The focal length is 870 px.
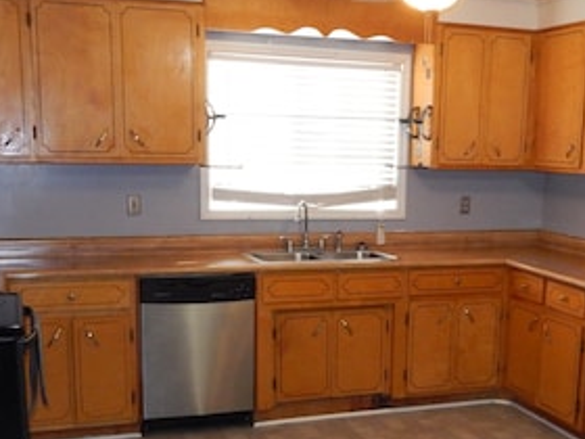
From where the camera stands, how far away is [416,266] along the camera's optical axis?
4.86m

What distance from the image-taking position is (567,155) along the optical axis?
4999 millimetres

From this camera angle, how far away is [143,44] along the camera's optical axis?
470 cm

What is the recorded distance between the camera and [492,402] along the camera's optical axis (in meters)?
5.09

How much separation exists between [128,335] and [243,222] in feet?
3.61

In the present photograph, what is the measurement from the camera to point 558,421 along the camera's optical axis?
179 inches

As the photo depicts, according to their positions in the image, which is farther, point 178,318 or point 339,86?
point 339,86

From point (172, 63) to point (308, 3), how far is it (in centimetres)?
83

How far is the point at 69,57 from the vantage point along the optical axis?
4596 millimetres

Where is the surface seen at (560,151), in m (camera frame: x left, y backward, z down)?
(-1.57, -5.05, -0.39)

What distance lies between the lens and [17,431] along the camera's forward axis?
2.99 m

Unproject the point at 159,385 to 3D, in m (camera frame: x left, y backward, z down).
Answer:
(0.69, -4.50, 0.87)

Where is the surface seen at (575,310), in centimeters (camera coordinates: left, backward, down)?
(-146, -438, 47)

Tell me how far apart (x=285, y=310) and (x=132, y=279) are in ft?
2.69

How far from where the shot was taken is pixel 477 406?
504cm

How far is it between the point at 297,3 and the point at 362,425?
2346mm

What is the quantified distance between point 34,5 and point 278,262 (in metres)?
1.76

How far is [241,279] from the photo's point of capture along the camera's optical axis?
180 inches

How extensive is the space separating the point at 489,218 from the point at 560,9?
135cm
